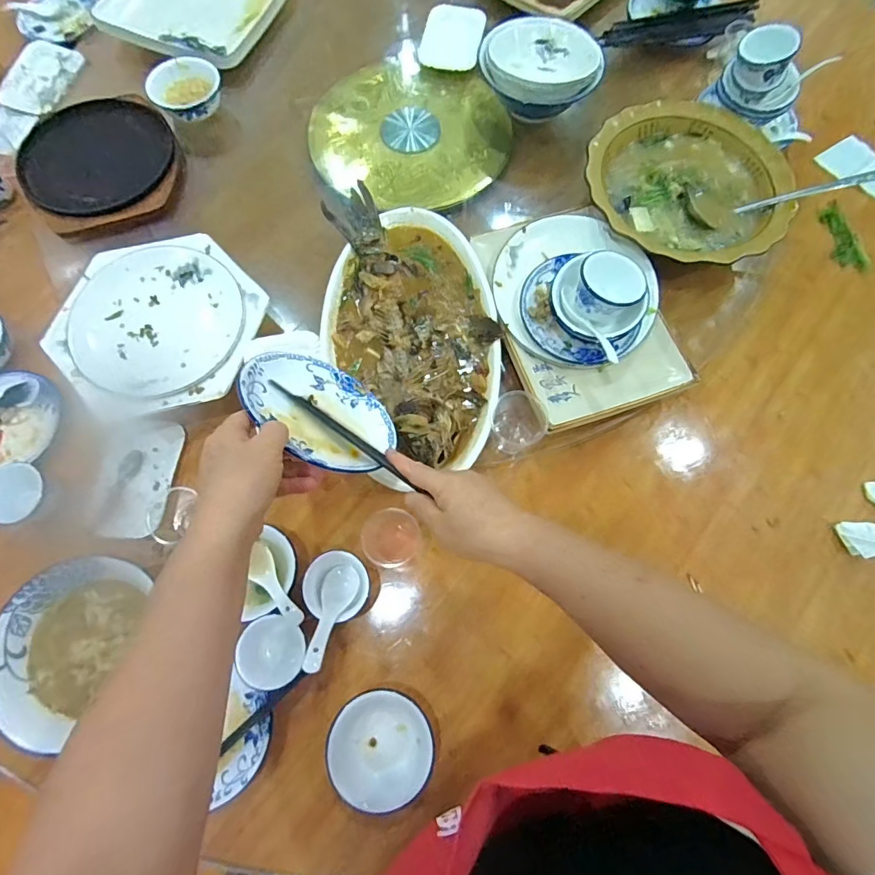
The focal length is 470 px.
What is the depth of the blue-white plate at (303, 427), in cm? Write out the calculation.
Edge pixels: (251, 358), (380, 467)
True span ≈ 16.6 cm
Span in the image = √((380 - 251)² + (467 - 358)²) = 169 px
Depth = focal length · true span / span in the image = 470 · 16.6 / 169 = 46.2 cm
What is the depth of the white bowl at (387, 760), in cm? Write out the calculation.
Edge pixels: (380, 689), (380, 816)
True span ≈ 14.0 cm
Span in the image = 816 - 689 = 127 px
Depth = focal length · true span / span in the image = 470 · 14.0 / 127 = 51.8 cm
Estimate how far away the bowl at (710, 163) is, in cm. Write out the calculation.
Edge pixels: (586, 183), (796, 183)
True span ≈ 30.5 cm
Span in the image = 796 - 586 = 210 px
Depth = focal length · true span / span in the image = 470 · 30.5 / 210 = 68.3 cm
